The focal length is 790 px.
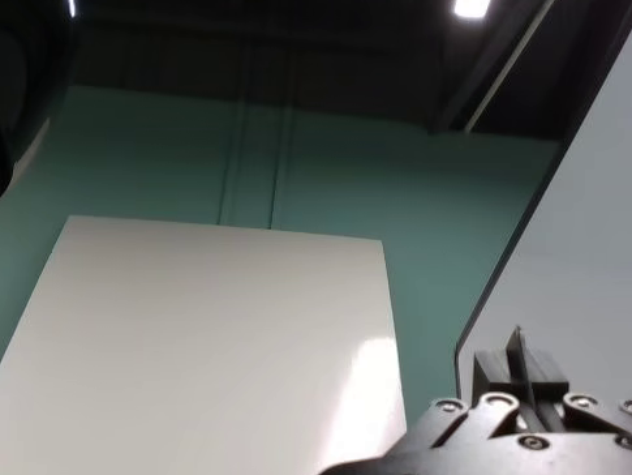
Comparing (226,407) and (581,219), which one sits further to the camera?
(226,407)

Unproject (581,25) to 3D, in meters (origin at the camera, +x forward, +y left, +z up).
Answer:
(2.283, -0.761, 0.606)

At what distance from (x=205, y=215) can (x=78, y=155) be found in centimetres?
40.7

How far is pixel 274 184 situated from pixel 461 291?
57.3cm

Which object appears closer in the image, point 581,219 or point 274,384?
point 581,219

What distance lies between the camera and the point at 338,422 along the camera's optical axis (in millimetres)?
1524

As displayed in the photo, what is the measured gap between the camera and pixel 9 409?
1468mm

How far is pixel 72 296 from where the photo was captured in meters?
1.718

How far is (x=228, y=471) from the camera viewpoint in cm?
140.9

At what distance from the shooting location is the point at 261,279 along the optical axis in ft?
6.000

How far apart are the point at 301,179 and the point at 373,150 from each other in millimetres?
248

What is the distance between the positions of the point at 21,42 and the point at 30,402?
119.2 centimetres

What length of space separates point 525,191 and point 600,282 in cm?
167.9

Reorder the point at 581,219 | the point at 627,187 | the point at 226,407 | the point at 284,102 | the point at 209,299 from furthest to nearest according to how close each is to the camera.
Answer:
1. the point at 284,102
2. the point at 209,299
3. the point at 226,407
4. the point at 581,219
5. the point at 627,187

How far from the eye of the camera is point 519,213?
2187mm

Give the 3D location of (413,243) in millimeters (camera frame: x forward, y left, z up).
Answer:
(2058, -255, -15)

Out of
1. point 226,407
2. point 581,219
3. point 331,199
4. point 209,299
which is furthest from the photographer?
point 331,199

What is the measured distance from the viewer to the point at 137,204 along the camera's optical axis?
6.708ft

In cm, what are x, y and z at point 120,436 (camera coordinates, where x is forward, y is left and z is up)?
(144.8, 35.8, -36.4)

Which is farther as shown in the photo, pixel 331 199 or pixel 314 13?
pixel 314 13

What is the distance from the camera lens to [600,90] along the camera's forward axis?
0.665 metres

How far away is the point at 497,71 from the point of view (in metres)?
2.197

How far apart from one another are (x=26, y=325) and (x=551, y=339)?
4.058 ft
